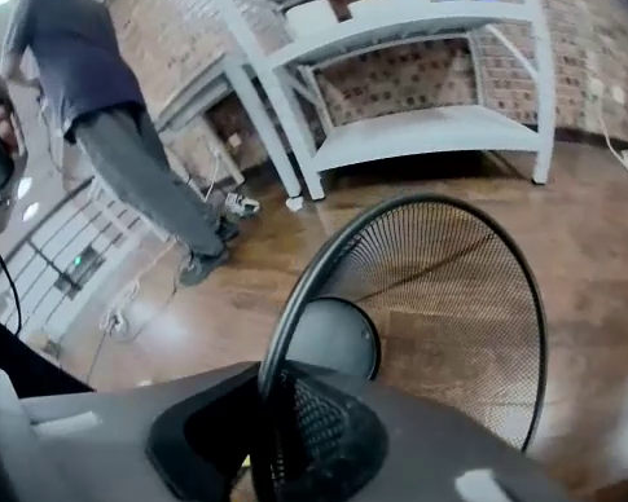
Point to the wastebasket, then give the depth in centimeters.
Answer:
(448, 317), 34.2 centimeters
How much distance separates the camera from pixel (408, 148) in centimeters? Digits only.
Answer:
62.1
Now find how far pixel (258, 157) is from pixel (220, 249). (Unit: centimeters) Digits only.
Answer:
109.1
